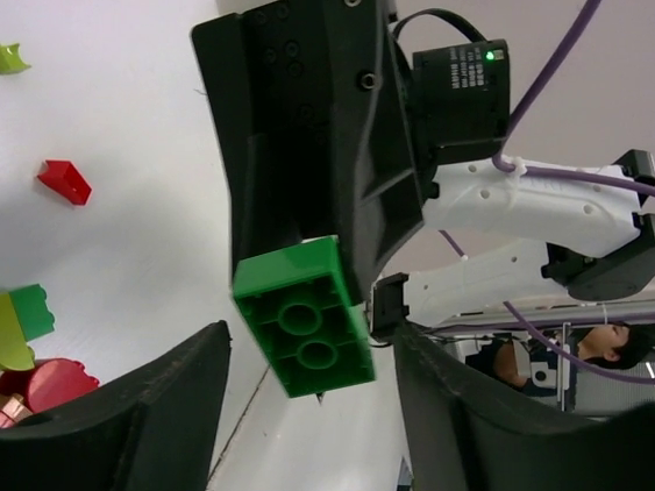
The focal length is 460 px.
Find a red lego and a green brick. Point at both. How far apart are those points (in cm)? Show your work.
Red lego: at (61, 176), depth ≈ 31.4 cm
Green brick: at (29, 299), depth ≈ 27.2 cm
Gap in the image plane ≈ 8.4 cm
Depth gap = 31.4 - 27.2 = 4.2 cm
Straight-line distance = √(gap in the image plane² + depth gap²) = √(8.4² + 4.2²) = 9.4 cm
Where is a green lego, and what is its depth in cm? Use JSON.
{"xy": [291, 296], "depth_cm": 13.6}
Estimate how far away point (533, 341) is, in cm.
99.6
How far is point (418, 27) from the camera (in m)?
0.708
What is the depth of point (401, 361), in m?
0.133
